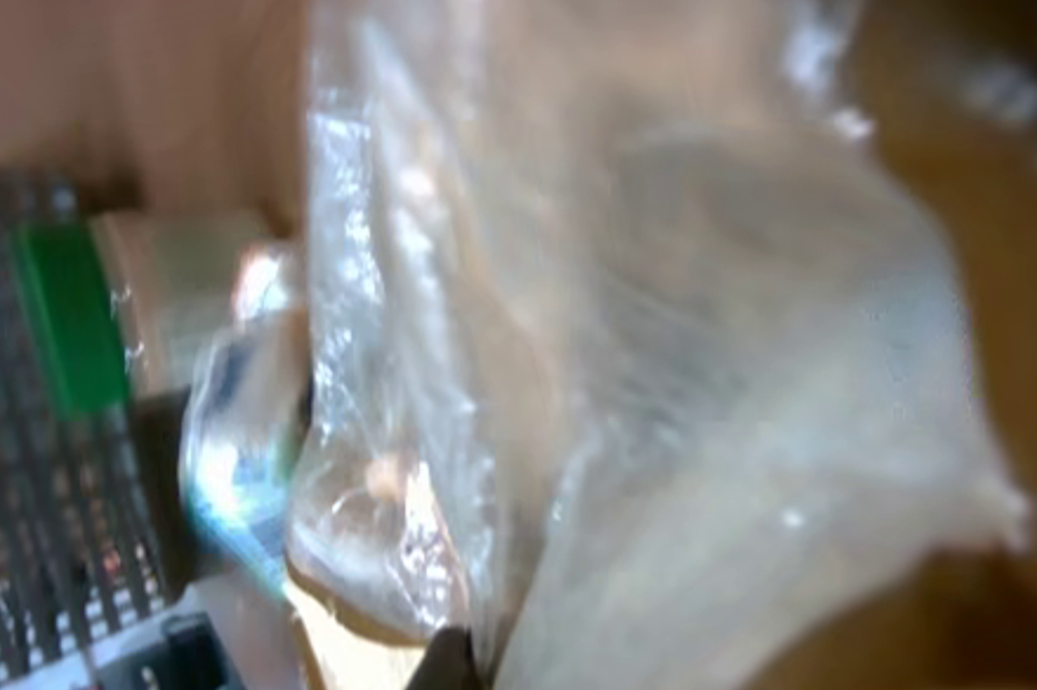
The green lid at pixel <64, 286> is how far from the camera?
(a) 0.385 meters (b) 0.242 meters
b
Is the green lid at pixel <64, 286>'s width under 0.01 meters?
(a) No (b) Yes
a
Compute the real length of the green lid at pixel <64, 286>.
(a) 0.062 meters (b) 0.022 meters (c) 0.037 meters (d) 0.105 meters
a
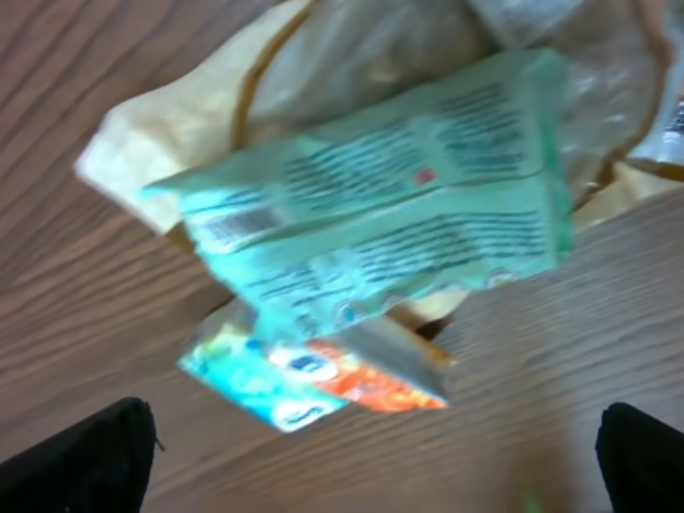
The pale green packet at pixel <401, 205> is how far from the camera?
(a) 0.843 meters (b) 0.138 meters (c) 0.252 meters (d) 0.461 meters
b
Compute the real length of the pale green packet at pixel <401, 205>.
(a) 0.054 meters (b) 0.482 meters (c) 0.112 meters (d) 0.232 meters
c
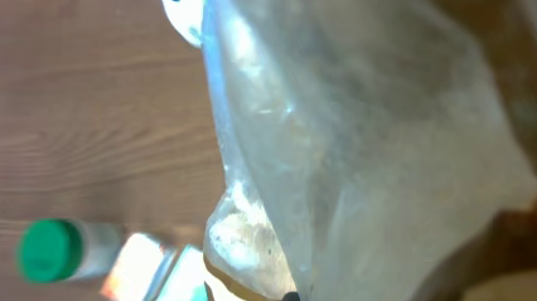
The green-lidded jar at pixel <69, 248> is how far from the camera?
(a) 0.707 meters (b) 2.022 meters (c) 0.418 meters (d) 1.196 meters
c
